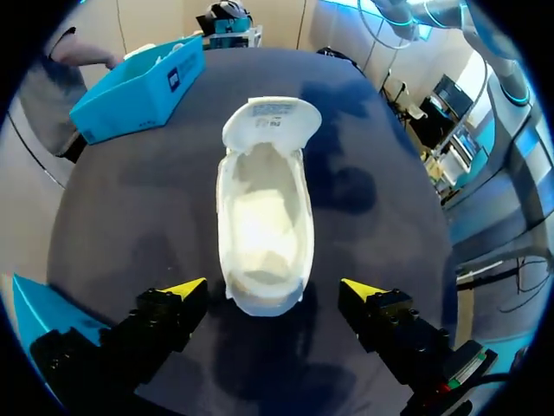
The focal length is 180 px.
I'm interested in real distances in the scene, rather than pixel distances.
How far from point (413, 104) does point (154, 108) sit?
84.29 inches

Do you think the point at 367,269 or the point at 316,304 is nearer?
the point at 316,304

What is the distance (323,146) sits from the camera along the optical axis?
0.33 m

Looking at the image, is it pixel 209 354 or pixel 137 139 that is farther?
pixel 137 139

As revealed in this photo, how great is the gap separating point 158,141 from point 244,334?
0.38m

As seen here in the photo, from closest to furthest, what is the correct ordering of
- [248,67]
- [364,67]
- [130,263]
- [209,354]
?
[209,354], [130,263], [248,67], [364,67]

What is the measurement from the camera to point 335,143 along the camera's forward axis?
1.098 ft

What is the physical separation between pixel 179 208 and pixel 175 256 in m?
0.07

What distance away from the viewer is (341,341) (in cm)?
19.2

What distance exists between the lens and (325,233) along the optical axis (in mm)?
254

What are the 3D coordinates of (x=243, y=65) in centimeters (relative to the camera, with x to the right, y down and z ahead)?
(-10.9, -51.3, 48.0)

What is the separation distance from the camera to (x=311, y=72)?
492mm

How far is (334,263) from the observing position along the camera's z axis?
0.778 feet

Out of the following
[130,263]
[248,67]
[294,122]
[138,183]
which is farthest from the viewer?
[248,67]

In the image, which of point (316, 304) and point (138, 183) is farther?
point (138, 183)

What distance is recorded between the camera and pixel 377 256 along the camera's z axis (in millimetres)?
246

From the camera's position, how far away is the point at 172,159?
0.29m

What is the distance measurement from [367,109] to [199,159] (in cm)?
46.5

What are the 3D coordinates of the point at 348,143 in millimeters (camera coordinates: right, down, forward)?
(152, -143, 340)

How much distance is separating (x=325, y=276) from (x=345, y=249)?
5.1 centimetres

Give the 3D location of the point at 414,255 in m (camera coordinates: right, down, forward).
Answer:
(0.246, 0.075, 0.250)

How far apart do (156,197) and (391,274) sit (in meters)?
0.40

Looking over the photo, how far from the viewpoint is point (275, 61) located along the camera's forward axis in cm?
51.4
